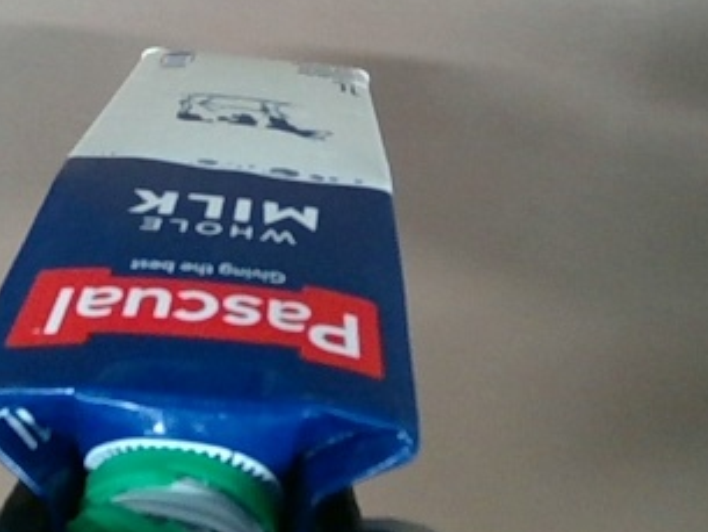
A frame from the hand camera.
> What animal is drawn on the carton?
a cow
> The point at (634, 470) vs the point at (73, 124): how much deeper into the scene is the first (meters)?
0.098 meters
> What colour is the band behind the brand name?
The band behind the brand name is red.
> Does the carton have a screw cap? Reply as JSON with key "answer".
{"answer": "yes"}
